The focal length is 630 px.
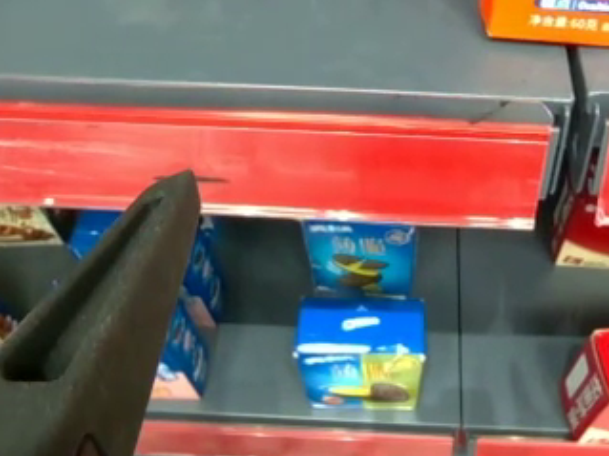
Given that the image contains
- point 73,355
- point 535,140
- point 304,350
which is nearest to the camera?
point 73,355

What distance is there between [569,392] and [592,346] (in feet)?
0.24

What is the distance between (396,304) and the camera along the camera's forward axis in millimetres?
484

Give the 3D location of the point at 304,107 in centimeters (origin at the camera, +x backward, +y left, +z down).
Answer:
(-21.7, -0.1, -4.2)

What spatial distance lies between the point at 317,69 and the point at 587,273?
488 millimetres

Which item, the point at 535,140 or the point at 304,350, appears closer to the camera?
the point at 535,140

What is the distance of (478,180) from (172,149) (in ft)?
0.36

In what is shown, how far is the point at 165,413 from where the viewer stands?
1.931 ft

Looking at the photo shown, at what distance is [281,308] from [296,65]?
427mm

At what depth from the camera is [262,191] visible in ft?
0.77

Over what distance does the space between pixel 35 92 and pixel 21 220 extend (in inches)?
18.61

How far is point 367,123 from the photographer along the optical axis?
8.35 inches

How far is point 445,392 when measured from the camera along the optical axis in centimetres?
56.9

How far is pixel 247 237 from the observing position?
670mm

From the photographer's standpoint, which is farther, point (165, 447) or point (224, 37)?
point (165, 447)

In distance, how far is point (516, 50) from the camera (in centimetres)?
21.6

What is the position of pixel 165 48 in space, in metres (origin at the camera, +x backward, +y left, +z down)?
(-0.235, 0.050, -0.066)

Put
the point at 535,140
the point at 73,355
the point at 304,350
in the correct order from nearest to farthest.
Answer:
the point at 73,355, the point at 535,140, the point at 304,350

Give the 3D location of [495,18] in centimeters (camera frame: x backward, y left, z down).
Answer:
(-20.9, -6.7, -7.4)

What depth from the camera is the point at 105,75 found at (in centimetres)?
22.9

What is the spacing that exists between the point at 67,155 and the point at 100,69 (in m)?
0.03

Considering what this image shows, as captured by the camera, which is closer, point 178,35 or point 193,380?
point 178,35

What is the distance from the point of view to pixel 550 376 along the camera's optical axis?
560 millimetres
